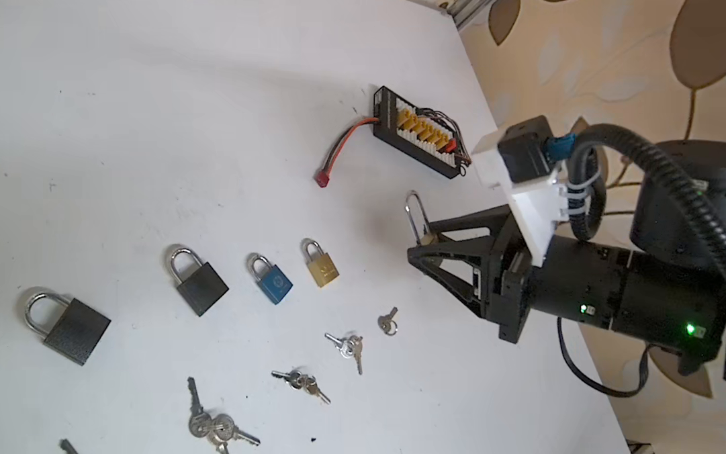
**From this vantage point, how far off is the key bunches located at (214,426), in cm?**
The camera is 31.2 cm from the key bunches located at (214,426).

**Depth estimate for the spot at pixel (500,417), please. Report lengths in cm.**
Roughly 52.1 cm.

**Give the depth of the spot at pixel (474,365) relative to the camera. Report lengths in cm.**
Roughly 52.6 cm.

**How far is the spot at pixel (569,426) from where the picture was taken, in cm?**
It's roughly 60.0 cm from the lens.

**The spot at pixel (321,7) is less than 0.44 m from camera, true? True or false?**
False.

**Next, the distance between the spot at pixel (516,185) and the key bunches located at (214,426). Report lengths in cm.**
I'd say 26.6 cm.

